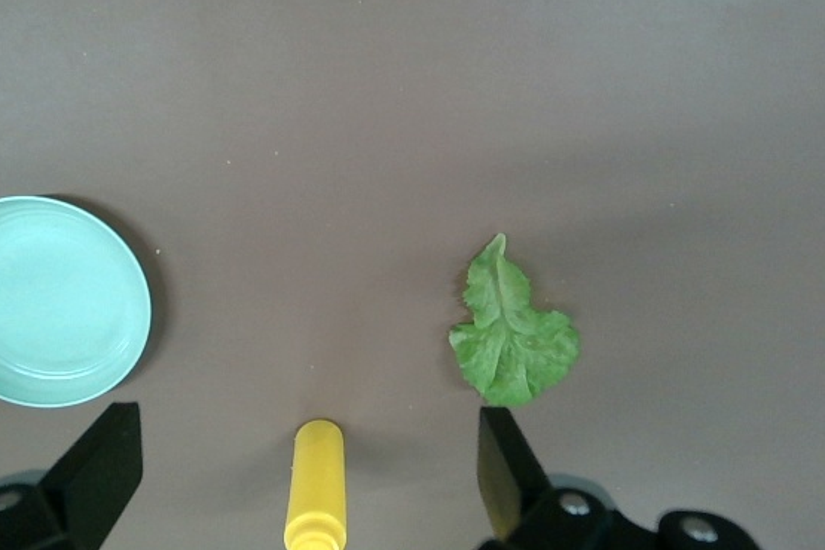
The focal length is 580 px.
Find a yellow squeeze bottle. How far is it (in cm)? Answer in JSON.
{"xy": [314, 534], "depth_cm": 42.5}
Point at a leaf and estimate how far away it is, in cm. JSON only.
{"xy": [516, 350], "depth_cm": 55.1}
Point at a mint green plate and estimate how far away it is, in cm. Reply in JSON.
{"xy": [37, 298], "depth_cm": 52.6}
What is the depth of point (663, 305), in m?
0.56
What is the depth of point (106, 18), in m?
0.48
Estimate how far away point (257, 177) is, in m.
0.52
